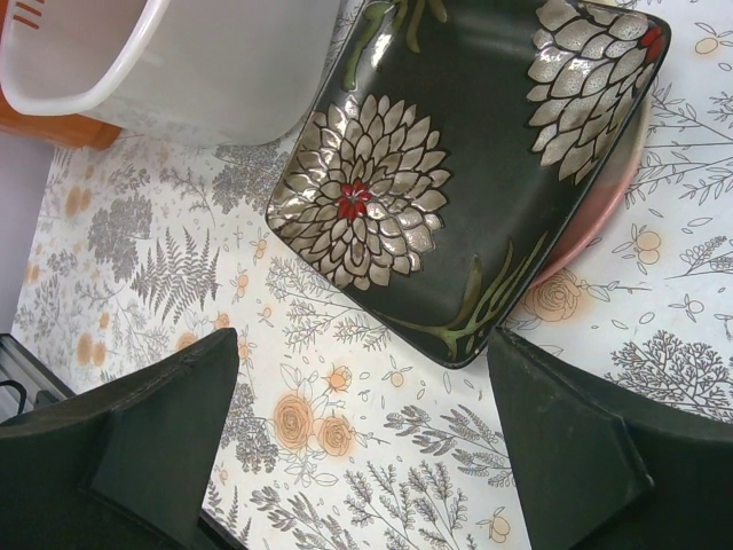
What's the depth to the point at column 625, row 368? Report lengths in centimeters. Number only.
21.6
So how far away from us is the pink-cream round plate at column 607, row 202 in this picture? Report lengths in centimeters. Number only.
21.9
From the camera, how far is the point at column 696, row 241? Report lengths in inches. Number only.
8.1
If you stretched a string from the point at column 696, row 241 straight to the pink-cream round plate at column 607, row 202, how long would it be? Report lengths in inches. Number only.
1.7
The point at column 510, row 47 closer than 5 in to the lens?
No
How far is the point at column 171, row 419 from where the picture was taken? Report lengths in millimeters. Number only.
98
